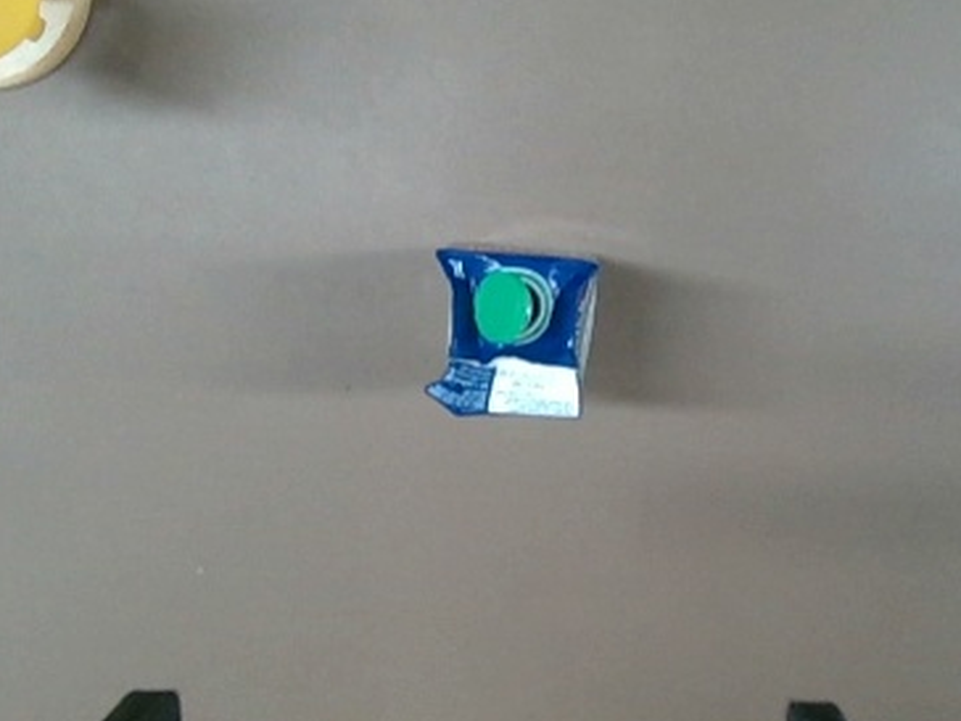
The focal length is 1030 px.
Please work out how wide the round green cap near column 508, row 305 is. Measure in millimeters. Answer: My estimate is 30 mm.
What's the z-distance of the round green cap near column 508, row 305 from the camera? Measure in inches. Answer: It's roughly 17.1 in from the lens.
